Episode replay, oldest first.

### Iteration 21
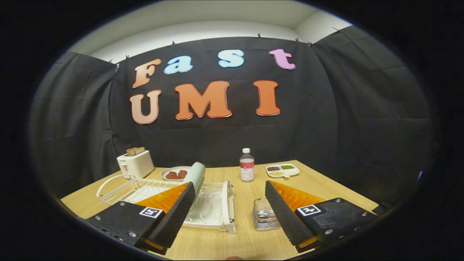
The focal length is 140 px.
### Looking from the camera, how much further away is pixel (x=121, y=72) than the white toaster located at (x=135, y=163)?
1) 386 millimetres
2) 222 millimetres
2


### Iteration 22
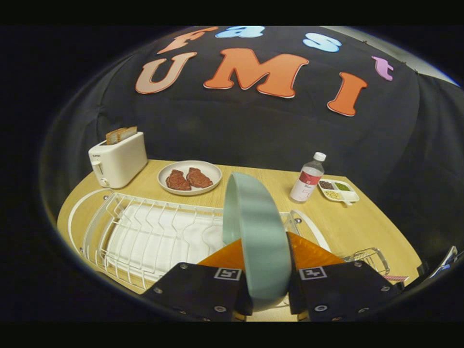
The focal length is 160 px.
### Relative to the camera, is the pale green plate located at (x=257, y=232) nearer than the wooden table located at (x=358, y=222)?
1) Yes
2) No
1

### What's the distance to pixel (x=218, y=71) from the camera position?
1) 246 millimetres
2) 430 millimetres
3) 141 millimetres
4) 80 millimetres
2


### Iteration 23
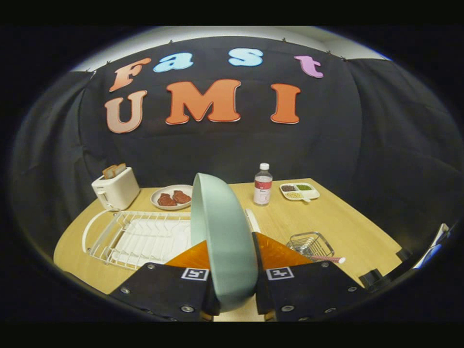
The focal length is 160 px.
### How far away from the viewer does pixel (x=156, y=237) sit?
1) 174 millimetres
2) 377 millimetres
2

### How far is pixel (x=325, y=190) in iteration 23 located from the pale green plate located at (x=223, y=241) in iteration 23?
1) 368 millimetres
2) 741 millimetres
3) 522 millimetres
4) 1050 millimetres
2


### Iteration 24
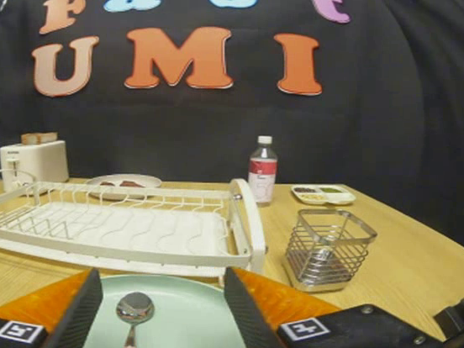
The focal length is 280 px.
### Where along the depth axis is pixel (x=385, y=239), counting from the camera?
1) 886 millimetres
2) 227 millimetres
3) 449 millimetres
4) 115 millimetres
3

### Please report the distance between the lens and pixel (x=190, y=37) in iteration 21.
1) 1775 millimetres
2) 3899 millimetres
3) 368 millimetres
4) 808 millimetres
4

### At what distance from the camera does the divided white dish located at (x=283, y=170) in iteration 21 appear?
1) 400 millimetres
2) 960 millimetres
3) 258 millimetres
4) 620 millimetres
4

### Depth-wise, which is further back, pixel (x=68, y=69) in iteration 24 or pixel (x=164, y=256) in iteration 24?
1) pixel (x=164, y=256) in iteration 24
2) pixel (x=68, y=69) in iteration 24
2

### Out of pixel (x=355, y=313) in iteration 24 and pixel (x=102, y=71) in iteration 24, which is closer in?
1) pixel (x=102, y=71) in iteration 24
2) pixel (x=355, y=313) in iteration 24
2

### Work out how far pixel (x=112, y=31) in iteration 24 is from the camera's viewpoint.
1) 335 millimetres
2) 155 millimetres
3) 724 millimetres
3

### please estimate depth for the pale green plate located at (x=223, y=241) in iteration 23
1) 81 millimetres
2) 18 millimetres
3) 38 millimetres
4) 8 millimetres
1

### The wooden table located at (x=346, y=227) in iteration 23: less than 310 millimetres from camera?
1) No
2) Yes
1

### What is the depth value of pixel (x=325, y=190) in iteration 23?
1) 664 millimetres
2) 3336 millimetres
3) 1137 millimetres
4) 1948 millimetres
1

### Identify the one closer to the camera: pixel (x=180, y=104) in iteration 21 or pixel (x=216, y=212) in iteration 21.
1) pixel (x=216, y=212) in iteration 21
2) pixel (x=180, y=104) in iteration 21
1

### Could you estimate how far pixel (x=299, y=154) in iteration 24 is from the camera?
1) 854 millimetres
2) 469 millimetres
1

